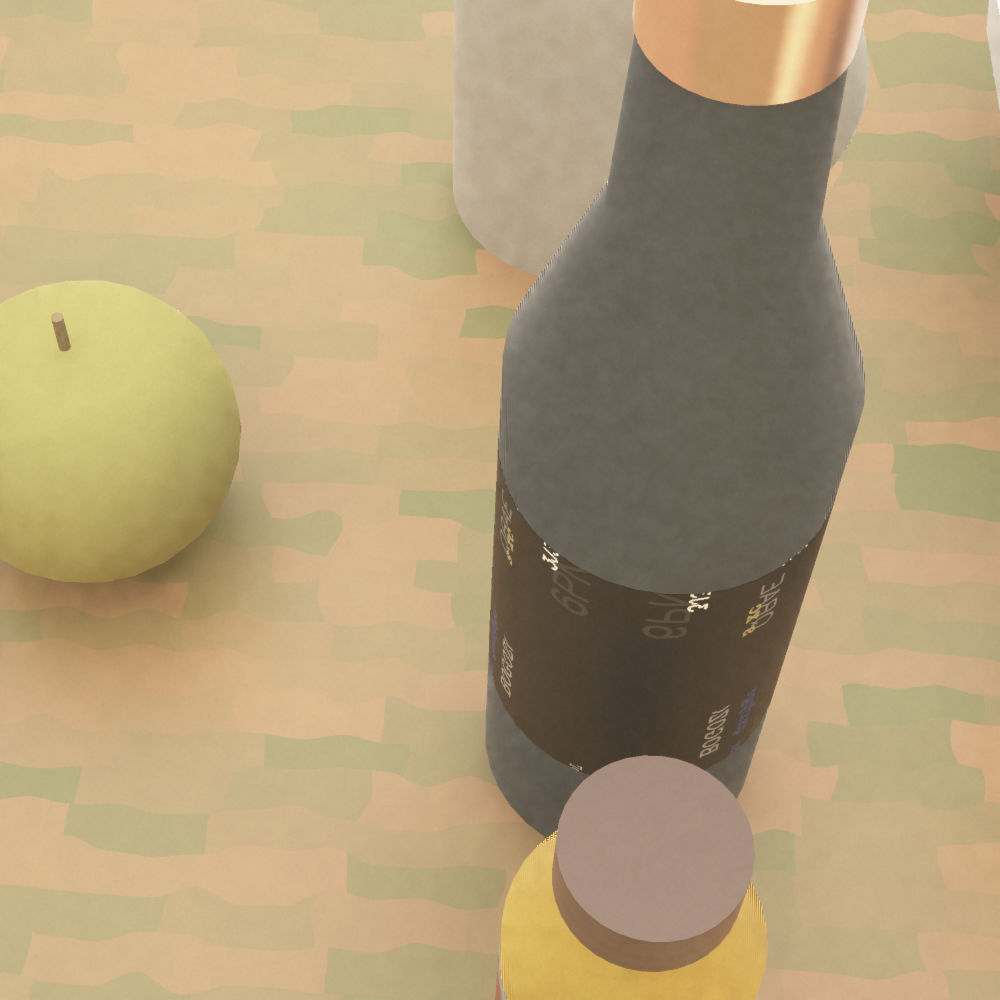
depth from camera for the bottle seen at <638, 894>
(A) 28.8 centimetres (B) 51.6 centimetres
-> A
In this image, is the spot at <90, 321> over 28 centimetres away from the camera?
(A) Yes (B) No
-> A
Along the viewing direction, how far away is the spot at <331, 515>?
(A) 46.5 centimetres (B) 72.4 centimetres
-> A
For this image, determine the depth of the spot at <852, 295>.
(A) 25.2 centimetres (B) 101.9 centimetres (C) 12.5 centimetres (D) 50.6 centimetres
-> D
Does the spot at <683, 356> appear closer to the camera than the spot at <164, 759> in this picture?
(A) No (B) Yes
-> B
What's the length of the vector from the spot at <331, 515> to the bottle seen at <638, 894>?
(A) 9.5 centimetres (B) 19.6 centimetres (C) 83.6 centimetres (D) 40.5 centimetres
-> B
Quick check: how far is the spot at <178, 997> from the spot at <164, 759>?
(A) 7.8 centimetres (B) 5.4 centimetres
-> B
